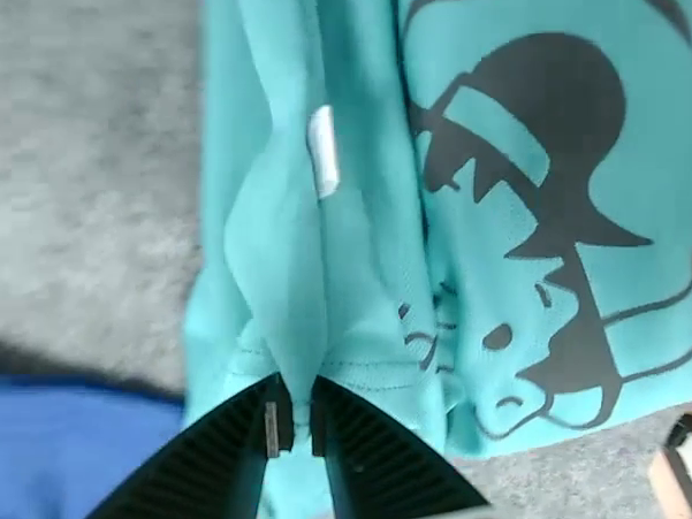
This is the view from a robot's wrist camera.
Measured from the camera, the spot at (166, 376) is one hundred ninety-four millimetres away.
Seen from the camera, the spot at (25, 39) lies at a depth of one hundred forty-one millimetres.
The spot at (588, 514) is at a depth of two hundred fifty-four millimetres.
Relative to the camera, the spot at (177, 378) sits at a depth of one hundred ninety-five millimetres.
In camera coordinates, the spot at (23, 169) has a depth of one hundred fifty-seven millimetres.
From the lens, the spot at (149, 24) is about one hundred forty-three millimetres away.
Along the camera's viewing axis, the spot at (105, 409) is one hundred ninety-five millimetres out.
